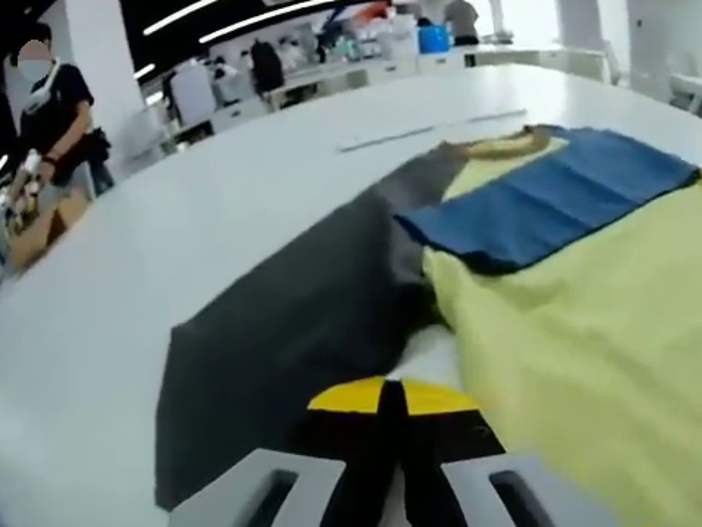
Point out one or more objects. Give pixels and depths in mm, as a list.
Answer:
- blue container [432,38]: 1899 mm

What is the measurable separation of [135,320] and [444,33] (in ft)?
8.703

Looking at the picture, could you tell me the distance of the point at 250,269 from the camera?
0.762ft

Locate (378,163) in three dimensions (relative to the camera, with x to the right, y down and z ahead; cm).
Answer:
(2.9, -11.2, 33.8)

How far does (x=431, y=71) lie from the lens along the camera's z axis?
1.915m

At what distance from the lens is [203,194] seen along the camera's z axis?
43.0 centimetres

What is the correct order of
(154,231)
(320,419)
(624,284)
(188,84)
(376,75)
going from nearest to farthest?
(320,419) → (624,284) → (154,231) → (188,84) → (376,75)

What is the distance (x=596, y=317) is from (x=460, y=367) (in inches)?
2.95

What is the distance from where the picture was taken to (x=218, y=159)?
0.598m

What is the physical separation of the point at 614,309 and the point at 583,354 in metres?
0.037

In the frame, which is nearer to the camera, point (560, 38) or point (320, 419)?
point (320, 419)

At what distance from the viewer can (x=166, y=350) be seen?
0.618ft

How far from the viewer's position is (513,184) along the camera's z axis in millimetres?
217

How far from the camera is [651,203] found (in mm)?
159

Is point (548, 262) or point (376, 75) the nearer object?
point (548, 262)

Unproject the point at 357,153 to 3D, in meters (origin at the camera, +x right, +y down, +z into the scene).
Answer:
(0.006, -0.139, 0.380)

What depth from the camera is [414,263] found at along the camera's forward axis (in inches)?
7.40

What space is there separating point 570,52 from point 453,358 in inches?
132.59
